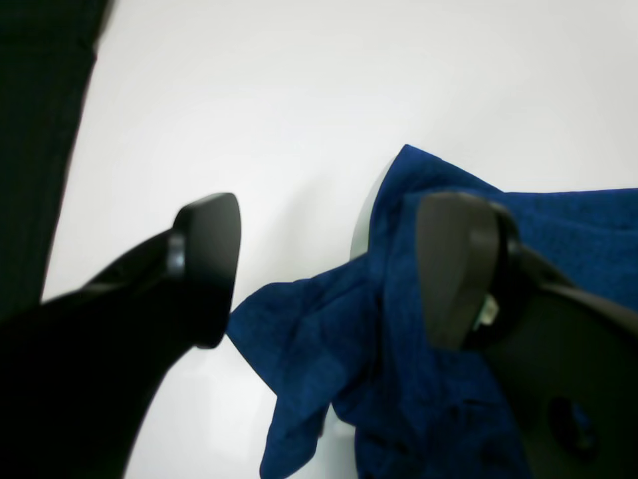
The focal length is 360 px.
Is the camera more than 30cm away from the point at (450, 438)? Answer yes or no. No
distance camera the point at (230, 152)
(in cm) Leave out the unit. 20.3
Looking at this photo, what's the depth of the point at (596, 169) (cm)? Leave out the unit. 18.7
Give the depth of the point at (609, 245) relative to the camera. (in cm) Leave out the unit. 15.8
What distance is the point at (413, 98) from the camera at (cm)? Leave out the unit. 20.2
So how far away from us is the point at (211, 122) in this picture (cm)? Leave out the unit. 20.7
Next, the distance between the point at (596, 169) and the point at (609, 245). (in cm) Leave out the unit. 5.3
